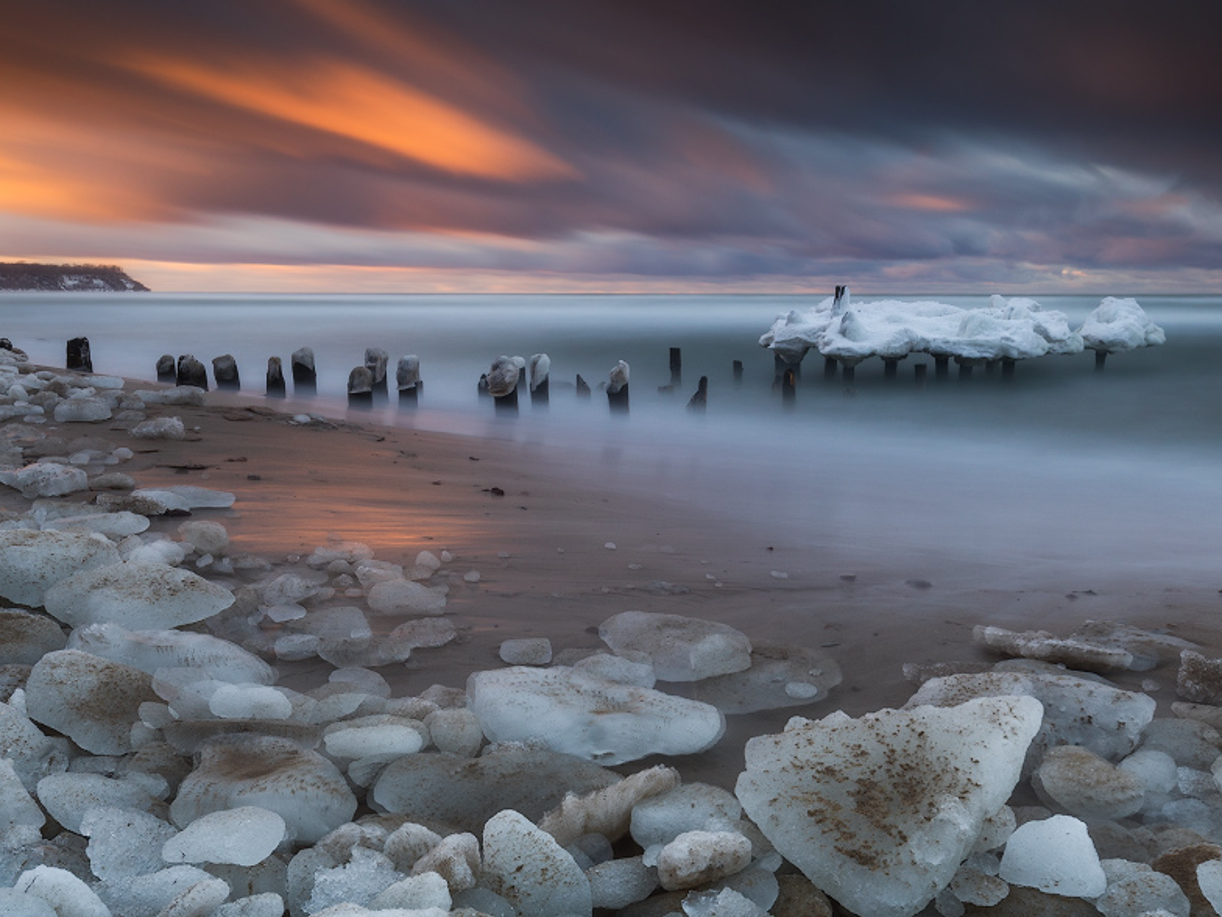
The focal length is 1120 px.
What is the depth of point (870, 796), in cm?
184.3
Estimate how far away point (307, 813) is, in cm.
189.4
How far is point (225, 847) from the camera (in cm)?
172.4
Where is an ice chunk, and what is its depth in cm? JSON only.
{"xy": [886, 797], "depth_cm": 183.7}
